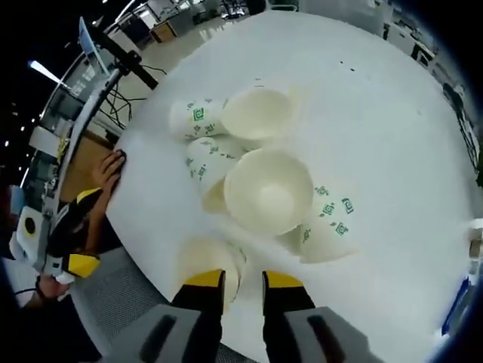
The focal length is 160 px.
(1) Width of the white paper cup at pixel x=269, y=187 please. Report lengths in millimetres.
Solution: 71 mm
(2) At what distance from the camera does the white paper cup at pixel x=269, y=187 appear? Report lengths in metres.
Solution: 0.141 m
